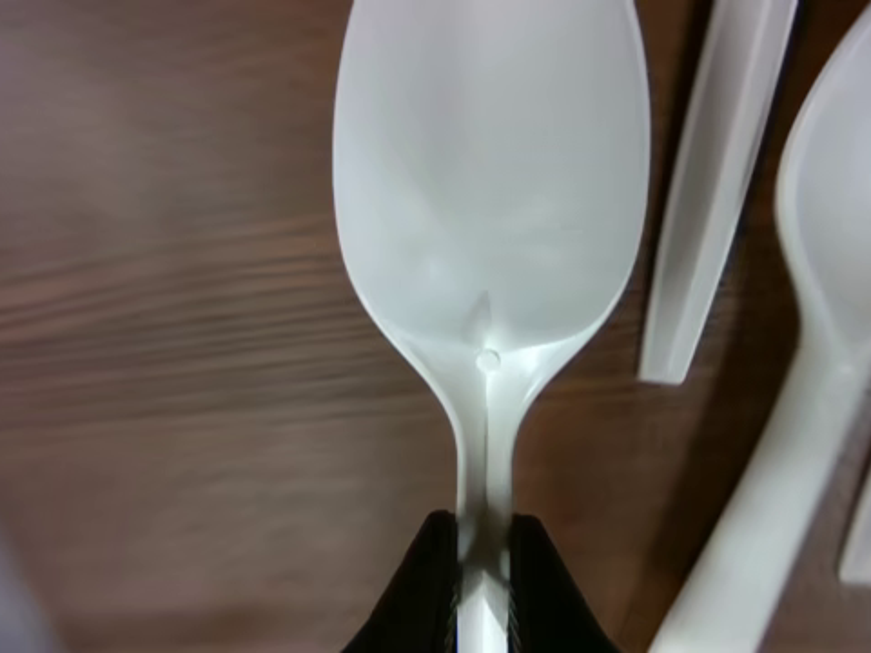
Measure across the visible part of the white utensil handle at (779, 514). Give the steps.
Real size ≈ 1.6 cm
Edge pixels: (735, 493), (806, 527)
Size in pixels = √((806 - 735)² + (527 - 493)²) = 79 px
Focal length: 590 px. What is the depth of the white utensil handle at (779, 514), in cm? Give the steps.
Depth = focal length × real size / size in pixels = 590 × 1.6 / 79 = 11.9 cm
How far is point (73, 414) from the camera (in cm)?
11.8
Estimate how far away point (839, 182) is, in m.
0.085
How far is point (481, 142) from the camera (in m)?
0.076
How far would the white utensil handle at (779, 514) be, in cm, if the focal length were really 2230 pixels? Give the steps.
Depth = focal length × real size / size in pixels = 2230 × 1.6 / 79 = 45.2 cm
